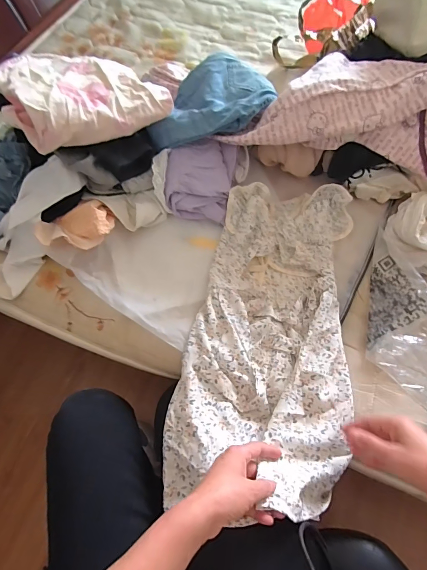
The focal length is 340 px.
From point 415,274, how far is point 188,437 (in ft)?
1.459

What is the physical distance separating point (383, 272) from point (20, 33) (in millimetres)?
1147

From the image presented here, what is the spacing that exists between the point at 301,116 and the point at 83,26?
0.883 m

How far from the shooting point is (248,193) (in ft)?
2.145

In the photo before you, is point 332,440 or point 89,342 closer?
point 332,440

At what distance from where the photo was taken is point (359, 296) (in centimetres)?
61.4

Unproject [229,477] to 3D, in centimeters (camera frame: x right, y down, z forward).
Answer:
(1.8, 21.5, 38.1)

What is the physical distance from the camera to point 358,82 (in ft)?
1.960

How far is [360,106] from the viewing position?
1.985ft

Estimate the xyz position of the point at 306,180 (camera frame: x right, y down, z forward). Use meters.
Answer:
(0.202, -0.228, 0.740)

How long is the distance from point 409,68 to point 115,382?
102.9 centimetres

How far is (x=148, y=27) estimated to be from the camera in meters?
1.036

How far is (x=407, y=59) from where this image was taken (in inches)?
25.20

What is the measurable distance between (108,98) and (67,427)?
53.5 centimetres

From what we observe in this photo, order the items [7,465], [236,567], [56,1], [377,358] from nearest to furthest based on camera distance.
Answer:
[236,567] < [377,358] < [7,465] < [56,1]

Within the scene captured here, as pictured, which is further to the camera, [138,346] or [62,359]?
[62,359]

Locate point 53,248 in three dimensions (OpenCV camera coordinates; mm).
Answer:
(-296, -67, 627)

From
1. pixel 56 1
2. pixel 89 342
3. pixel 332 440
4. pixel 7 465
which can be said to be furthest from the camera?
pixel 56 1

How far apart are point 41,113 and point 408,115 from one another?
61.0 centimetres

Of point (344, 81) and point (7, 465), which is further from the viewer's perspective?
point (7, 465)

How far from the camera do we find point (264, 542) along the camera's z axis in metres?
0.412

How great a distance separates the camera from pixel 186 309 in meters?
0.606

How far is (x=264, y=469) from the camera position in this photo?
446mm
